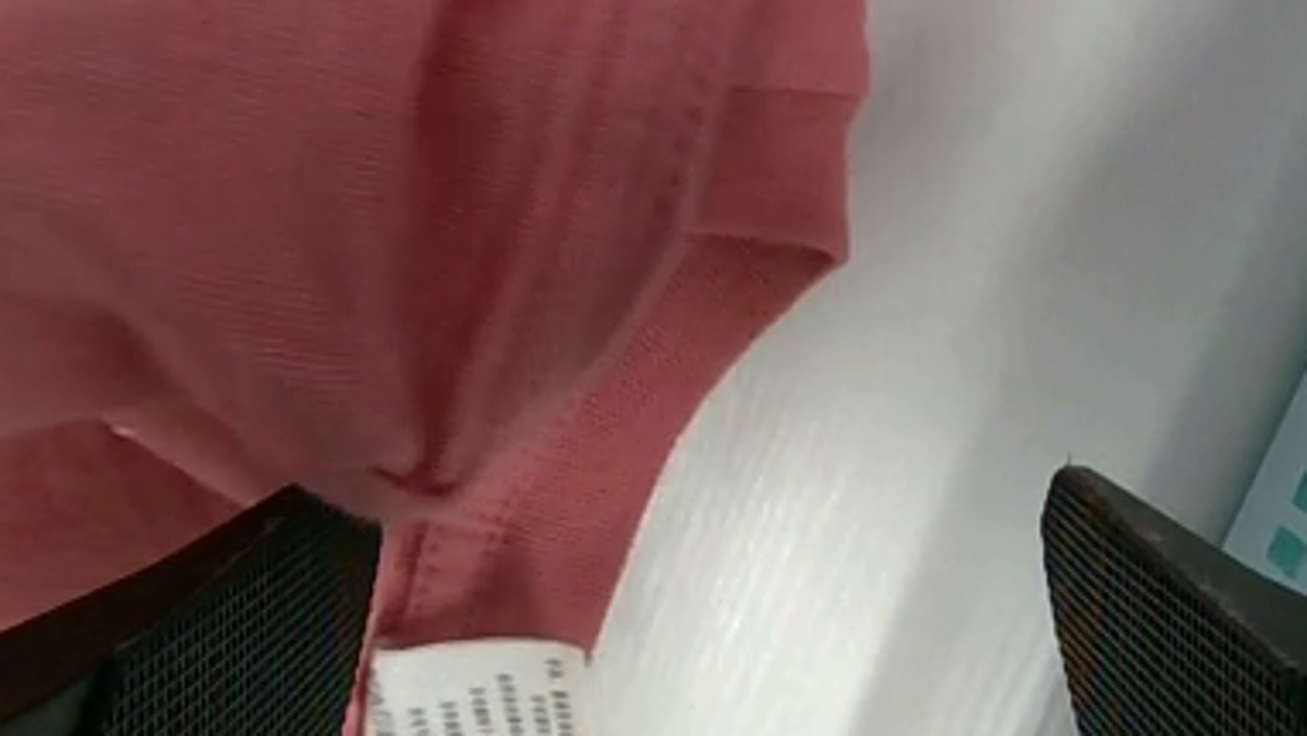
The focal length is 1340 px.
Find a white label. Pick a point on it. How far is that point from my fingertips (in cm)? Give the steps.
Where the fingertips would meet: pixel (701, 486), depth ~ 14.9 cm
White label: pixel (484, 710), depth ~ 17.7 cm
Forward = object depth - fingertip depth = 17.7 - 14.9 = 2.8 cm
Right of the fingertips ~ -2.9 cm
Down from the fingertips ~ 3.3 cm
Distance = sqrt(forward**2 + right**2 + down**2) = sqrt(2.8**2 + (-2.9)**2 + 3.3**2) = 5.2 cm
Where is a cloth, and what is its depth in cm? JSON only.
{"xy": [217, 59], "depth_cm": 10.9}
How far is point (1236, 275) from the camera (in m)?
0.220
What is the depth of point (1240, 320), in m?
0.226
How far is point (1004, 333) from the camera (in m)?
0.205
